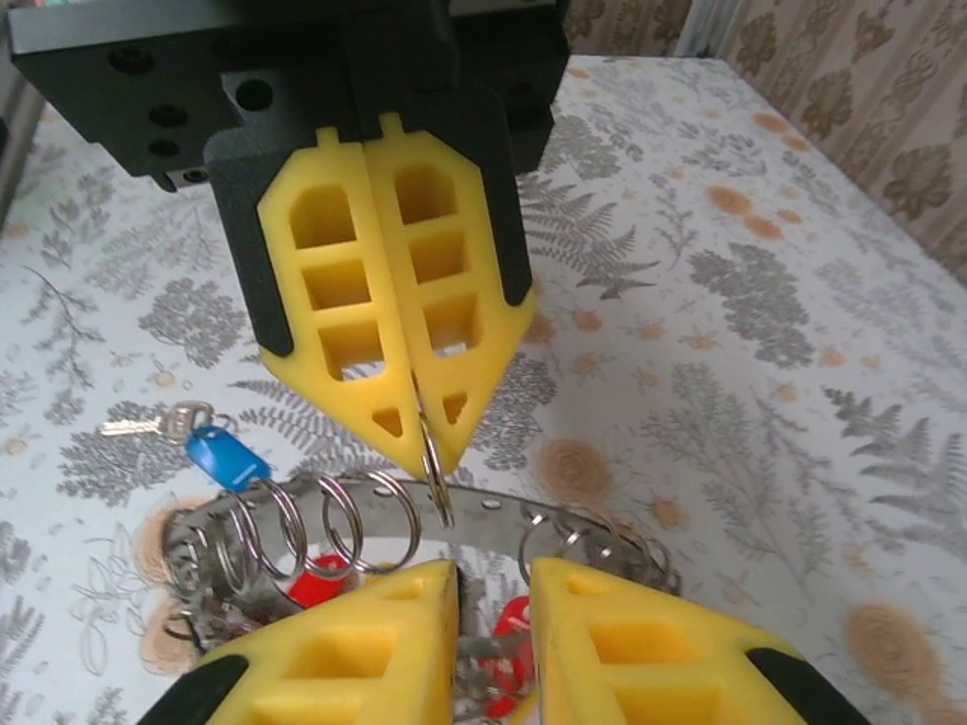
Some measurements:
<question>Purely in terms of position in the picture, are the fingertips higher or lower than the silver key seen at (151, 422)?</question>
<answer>lower</answer>
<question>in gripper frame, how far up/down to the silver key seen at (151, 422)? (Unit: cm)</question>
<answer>8.5 down</answer>
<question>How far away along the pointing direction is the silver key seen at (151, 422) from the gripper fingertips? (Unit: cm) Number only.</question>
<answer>19.4</answer>
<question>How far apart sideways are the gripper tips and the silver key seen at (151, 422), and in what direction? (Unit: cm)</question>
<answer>17.4 left</answer>
